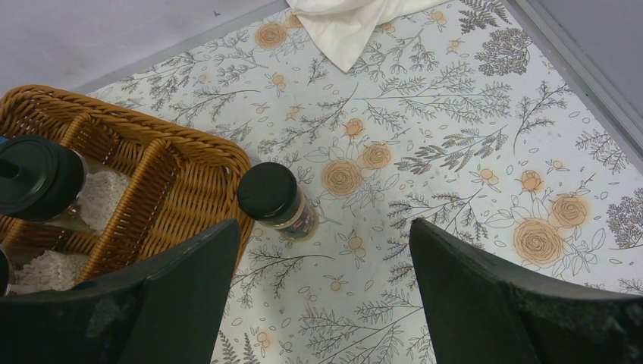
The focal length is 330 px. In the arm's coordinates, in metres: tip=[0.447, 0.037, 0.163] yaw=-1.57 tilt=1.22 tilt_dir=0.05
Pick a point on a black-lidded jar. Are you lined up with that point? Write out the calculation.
Black-lidded jar: pixel (273, 201)
Going straight down, the gripper lands at: (350, 264)
Offset right in the picture: about -0.041 m
Offset up in the picture: about 0.030 m
Picture right, in the arm's axes = (cos(yaw), sin(yaw)) = (cos(-1.57), sin(-1.57)) = (0.001, -1.000)
Picture up, in the arm's axes = (-sin(yaw), cos(yaw)) = (1.000, 0.001)
Move = offset right * picture right + offset up * picture up = -0.041 * (0.001, -1.000) + 0.030 * (1.000, 0.001) = (0.030, 0.041) m
Target = tip + move = (0.447, 0.037) + (0.030, 0.041) = (0.477, 0.078) m
Distance to move = sqrt(0.030^2 + 0.041^2) = 0.051 m
Lined up (within 0.02 m)? 0.051 >= 0.02, so no
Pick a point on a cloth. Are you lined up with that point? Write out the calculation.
Cloth: pixel (340, 22)
Going straight down, the gripper lands at: (350, 264)
Offset right in the picture: about -0.001 m
Offset up in the picture: about 0.263 m
Picture right, in the arm's axes = (cos(yaw), sin(yaw)) = (cos(-1.57), sin(-1.57)) = (0.001, -1.000)
Picture up, in the arm's axes = (-sin(yaw), cos(yaw)) = (1.000, 0.001)
Move = offset right * picture right + offset up * picture up = -0.001 * (0.001, -1.000) + 0.263 * (1.000, 0.001) = (0.263, 0.001) m
Target = tip + move = (0.447, 0.037) + (0.263, 0.001) = (0.710, 0.038) m
Distance to move = sqrt(0.263^2 + 0.001^2) = 0.263 m
Lined up (within 0.02 m)? 0.263 >= 0.02, so no
